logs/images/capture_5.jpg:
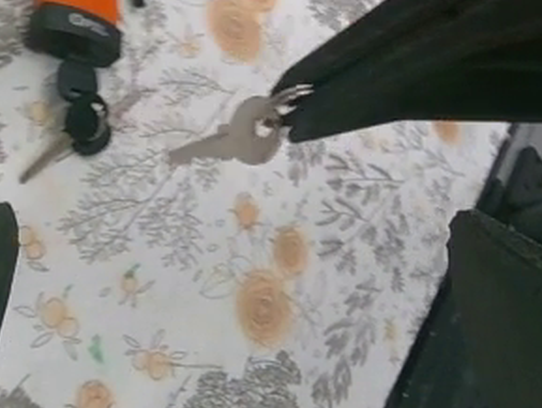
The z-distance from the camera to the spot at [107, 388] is 34.2 centimetres.
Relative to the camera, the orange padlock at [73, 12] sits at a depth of 34.3 centimetres.
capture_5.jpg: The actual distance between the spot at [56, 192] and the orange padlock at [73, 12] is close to 8.7 centimetres.
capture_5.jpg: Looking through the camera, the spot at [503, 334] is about 12.2 centimetres away.
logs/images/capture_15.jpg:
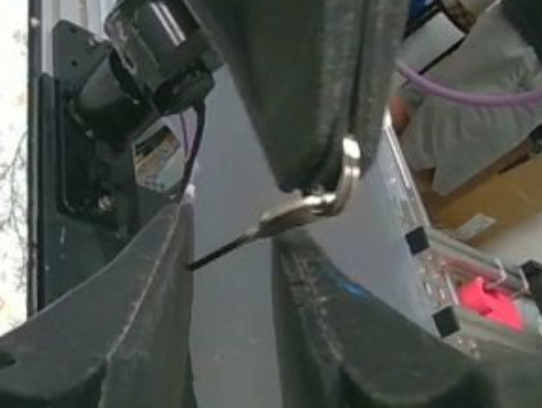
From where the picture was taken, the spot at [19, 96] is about 54.8 centimetres away.
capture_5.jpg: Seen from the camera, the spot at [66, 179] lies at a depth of 34.9 centimetres.
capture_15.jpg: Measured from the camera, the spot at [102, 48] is 64.3 centimetres away.
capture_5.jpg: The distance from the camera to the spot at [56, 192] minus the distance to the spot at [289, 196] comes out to -10.8 centimetres.
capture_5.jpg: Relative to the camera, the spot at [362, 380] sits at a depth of 46.1 centimetres.
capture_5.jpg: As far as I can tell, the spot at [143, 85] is 39.4 centimetres from the camera.
